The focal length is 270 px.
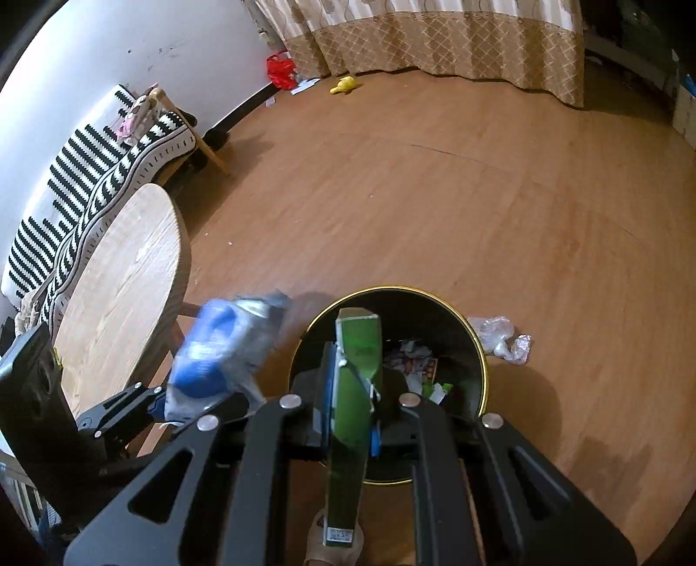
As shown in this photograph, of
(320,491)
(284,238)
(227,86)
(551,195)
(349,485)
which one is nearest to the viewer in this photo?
(349,485)

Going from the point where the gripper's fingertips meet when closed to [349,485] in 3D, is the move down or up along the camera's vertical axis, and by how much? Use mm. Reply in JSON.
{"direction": "down", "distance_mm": 30}

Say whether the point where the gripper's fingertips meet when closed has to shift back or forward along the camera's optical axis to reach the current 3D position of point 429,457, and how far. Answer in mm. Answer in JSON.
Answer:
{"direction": "back", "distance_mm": 77}

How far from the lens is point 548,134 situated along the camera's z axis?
0.667m

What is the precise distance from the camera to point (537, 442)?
0.355 m

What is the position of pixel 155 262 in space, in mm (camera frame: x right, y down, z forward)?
(-202, -24, 225)

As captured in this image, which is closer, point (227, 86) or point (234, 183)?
point (234, 183)

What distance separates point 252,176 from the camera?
111.1 centimetres

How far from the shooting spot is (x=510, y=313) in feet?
1.621

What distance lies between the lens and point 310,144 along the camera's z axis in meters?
1.064

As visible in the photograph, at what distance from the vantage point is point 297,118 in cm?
128.3

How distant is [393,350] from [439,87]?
128.1cm

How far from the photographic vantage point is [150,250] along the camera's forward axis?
0.808 feet

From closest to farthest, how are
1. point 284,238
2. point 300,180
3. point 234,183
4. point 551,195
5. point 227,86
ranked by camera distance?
1. point 551,195
2. point 284,238
3. point 300,180
4. point 234,183
5. point 227,86

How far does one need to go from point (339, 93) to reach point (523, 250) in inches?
54.37

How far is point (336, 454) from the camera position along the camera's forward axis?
0.071 meters

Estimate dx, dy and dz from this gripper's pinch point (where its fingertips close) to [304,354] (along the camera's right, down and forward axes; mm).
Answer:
(-59, 53, 209)

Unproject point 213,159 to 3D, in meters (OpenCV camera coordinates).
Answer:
(-0.697, -0.645, 1.132)

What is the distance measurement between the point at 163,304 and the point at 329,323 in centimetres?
21.6

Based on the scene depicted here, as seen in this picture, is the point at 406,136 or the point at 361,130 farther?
the point at 361,130

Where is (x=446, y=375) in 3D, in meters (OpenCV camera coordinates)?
(0.179, 0.167, 0.449)

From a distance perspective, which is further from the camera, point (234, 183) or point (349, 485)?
point (234, 183)

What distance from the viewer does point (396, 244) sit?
0.672m

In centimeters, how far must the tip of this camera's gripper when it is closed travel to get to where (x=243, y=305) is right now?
6.9

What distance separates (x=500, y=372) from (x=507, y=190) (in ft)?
1.640

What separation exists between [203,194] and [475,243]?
1324 mm

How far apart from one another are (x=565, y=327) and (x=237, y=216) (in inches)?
44.73
